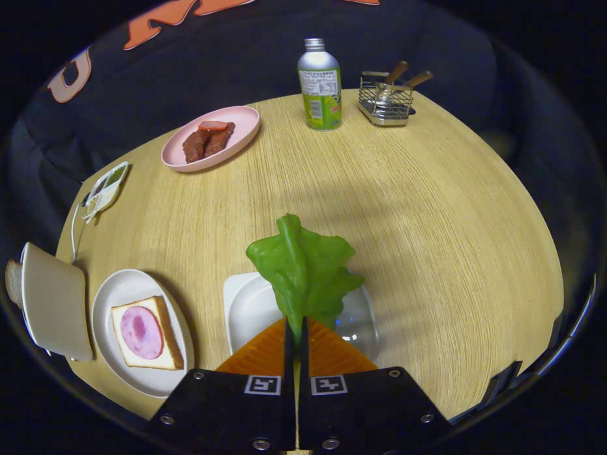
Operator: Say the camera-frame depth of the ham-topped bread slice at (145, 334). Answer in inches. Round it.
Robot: Around 6 in.
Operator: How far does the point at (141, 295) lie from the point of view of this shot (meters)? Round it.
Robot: Around 0.20 m.
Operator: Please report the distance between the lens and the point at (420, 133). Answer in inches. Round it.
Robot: Around 11 in.
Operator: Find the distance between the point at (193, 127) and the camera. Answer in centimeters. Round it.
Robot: Around 38 cm.
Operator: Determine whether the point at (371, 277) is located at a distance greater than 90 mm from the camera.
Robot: Yes.
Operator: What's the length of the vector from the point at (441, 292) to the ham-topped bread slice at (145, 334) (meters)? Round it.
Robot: Around 0.32 m.
